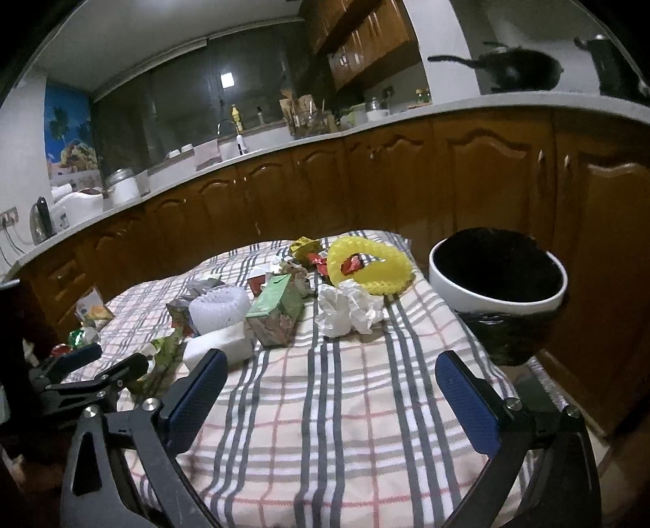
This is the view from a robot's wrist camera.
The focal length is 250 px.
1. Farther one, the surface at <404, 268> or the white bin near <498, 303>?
The surface at <404, 268>, it's more distant.
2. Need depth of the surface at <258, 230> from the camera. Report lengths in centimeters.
157cm or so.
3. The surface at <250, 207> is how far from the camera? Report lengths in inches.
Depth: 59in.
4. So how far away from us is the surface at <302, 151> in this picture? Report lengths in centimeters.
Its depth is about 143cm.
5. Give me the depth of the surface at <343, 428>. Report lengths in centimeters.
Looks like 17cm.
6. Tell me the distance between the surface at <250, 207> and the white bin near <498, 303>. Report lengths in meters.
Straight line: 1.53m.
